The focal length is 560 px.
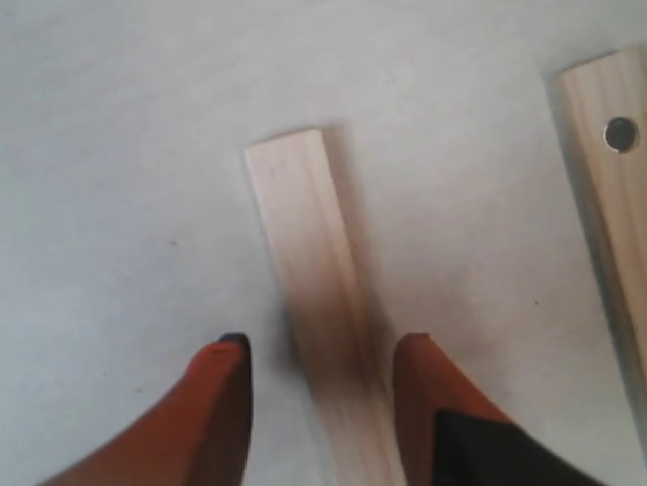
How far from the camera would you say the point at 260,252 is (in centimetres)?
13.2

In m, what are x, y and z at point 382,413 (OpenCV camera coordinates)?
(0.014, 0.041, 0.138)

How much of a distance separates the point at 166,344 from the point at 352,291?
0.148 feet

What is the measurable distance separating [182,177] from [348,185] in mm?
38

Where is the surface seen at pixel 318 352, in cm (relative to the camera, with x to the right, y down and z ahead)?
(-0.1, 2.6, 13.4)

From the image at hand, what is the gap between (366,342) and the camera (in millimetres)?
135

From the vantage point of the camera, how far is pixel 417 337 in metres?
0.115

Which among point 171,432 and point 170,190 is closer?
point 171,432

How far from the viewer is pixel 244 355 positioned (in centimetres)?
10.6

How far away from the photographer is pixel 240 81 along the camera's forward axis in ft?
0.413

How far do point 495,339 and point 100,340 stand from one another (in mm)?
93

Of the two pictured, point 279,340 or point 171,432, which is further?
point 279,340

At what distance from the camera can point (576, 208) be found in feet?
0.447

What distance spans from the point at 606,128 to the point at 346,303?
72 mm

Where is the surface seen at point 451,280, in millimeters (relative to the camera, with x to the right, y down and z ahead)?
(31, 9, 136)

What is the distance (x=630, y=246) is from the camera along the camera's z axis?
0.135 metres

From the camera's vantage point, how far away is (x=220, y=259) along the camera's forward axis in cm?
13.1

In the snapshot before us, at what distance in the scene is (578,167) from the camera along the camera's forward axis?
0.135m

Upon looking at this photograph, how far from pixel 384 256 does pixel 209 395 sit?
0.059 metres

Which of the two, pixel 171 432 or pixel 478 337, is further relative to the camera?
pixel 478 337

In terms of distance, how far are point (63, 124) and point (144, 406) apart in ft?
0.219
